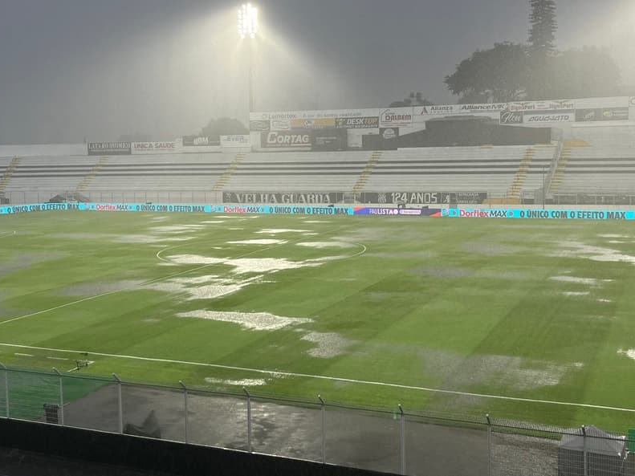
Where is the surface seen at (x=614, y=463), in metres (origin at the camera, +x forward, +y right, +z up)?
(11.08, 4.61, -3.50)

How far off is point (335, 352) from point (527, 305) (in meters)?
10.1

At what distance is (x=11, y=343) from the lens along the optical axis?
24828 mm

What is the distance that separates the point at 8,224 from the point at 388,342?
186 feet

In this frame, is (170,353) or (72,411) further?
(170,353)

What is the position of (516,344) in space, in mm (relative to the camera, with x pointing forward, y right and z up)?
(23094, 6426, -3447)

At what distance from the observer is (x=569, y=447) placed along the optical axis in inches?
450

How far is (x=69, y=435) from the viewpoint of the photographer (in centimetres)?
1472

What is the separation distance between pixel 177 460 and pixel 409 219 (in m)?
57.1

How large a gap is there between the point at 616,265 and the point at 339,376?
78.0 feet

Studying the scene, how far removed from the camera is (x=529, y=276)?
116 feet

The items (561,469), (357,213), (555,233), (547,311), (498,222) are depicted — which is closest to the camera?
(561,469)

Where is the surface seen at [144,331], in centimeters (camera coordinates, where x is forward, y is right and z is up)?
(2597, -624, -337)

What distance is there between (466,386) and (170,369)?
28.2 feet

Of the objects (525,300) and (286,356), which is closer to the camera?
(286,356)

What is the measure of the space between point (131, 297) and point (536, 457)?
907 inches

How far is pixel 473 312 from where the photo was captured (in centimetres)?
2775

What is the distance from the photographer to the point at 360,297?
31190 mm

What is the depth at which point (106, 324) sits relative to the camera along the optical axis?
27.1 m

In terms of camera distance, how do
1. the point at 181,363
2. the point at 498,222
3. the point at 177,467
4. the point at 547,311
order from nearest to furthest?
the point at 177,467 → the point at 181,363 → the point at 547,311 → the point at 498,222

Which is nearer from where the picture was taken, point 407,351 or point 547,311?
point 407,351

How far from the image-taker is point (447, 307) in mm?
28666

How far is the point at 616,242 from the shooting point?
47.9m
